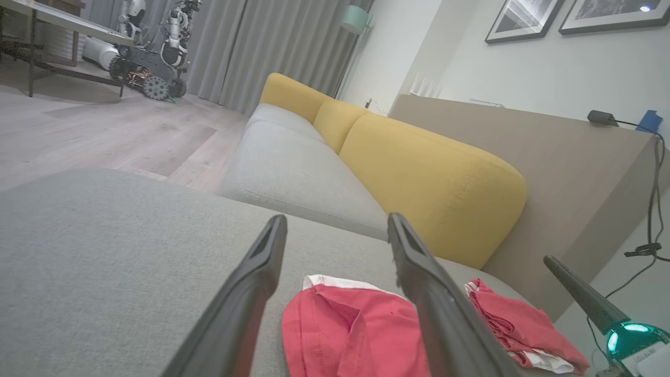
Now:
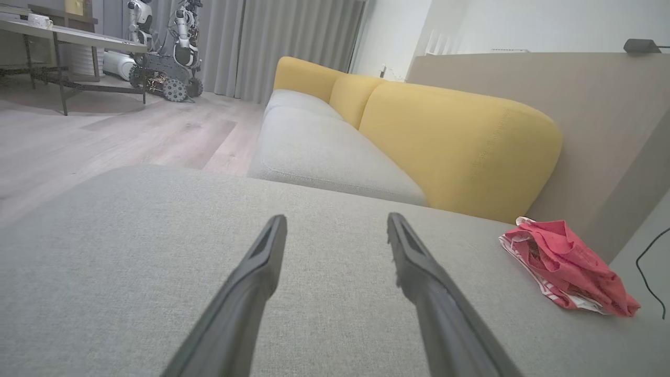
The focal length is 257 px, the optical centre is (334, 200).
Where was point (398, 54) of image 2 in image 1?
[384, 89]
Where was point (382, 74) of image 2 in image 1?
[367, 105]
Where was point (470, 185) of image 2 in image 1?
[440, 226]
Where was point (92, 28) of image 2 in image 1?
[78, 12]
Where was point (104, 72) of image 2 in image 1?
[83, 58]
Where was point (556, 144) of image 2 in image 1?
[521, 197]
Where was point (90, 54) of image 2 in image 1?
[71, 37]
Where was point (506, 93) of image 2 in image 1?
[480, 142]
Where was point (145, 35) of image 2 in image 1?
[134, 28]
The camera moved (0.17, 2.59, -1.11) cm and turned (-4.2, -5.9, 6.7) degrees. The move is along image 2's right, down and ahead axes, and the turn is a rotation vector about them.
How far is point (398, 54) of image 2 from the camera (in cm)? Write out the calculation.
In image 1: (384, 89)
Lens distortion: small
With the camera's turn undone = (384, 89) rotated by (4.2, 5.9, -6.7) degrees = (399, 56)
Parallax in y = 56 - 54 = 2 px, too small to triangulate
Estimated depth: about 204.9 cm
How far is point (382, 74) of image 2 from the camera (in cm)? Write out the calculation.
In image 1: (367, 105)
Lens distortion: small
With the camera's turn undone = (367, 105) rotated by (4.2, 5.9, -6.7) degrees = (383, 76)
Parallax in y = 76 - 74 = 2 px, too small to triangulate
Estimated depth: about 228.8 cm
